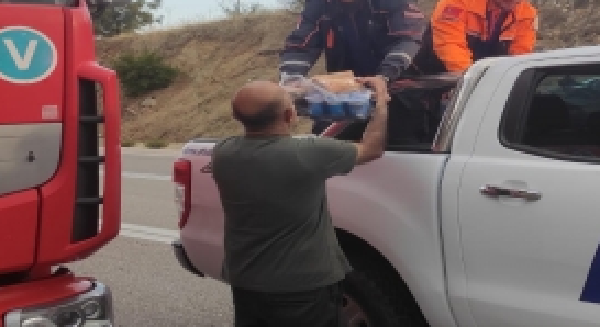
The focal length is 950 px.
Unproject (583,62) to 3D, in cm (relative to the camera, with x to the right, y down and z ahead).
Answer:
(112, -40, 366)

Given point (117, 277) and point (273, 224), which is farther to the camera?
point (117, 277)

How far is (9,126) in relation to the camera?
324cm

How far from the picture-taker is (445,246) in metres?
3.78

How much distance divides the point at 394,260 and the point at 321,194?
22.3 inches

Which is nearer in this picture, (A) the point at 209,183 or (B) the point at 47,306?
(B) the point at 47,306

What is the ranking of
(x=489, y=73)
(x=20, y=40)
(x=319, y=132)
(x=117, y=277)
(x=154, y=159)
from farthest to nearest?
(x=154, y=159) > (x=117, y=277) > (x=319, y=132) > (x=489, y=73) > (x=20, y=40)

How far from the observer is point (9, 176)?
3.26 metres

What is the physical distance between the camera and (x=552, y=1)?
22592 mm

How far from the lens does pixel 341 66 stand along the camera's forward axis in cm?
544

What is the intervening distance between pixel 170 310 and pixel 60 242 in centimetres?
295

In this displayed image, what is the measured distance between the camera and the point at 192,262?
15.7 ft

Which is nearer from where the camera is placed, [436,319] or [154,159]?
[436,319]

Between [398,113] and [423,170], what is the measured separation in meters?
0.54

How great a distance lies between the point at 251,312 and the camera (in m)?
3.68

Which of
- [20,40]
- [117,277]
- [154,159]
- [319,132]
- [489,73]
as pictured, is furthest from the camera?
[154,159]

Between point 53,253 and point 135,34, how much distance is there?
3321 cm

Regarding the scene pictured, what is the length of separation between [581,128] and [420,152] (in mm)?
700

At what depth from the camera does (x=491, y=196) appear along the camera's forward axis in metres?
3.62

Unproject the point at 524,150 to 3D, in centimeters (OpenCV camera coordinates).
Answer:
(87, -5, 364)

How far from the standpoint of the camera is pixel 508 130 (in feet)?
12.3

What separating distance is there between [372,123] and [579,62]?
0.86 meters

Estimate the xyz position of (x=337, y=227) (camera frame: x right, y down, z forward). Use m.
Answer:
(0.17, 0.28, 4.19)
